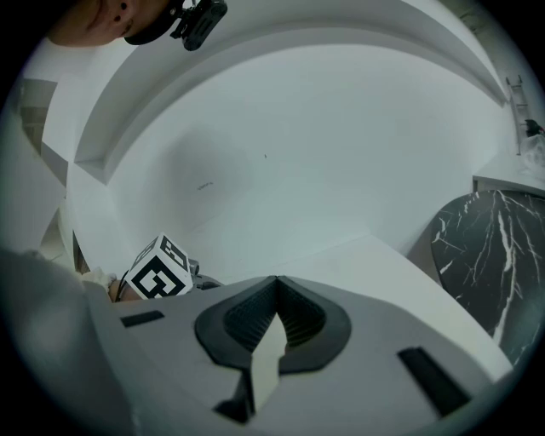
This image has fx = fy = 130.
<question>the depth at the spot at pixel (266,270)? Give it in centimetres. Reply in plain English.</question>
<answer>Around 36.0 cm.</answer>
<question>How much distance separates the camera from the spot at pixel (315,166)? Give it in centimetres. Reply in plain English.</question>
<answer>Estimated at 28.2 cm.</answer>
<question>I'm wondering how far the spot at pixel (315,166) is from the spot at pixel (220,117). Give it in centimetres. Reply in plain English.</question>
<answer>Close to 26.5 cm.</answer>
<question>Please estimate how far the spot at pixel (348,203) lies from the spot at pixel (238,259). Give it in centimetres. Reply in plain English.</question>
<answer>That's roughly 34.3 cm.</answer>
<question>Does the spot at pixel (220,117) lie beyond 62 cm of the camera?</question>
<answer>no</answer>
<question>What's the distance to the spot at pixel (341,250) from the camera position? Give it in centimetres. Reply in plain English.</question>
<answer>31.4 cm from the camera.</answer>
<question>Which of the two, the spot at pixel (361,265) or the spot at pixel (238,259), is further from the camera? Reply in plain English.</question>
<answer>The spot at pixel (238,259), I'd say.</answer>
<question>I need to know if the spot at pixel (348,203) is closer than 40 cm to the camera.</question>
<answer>yes</answer>
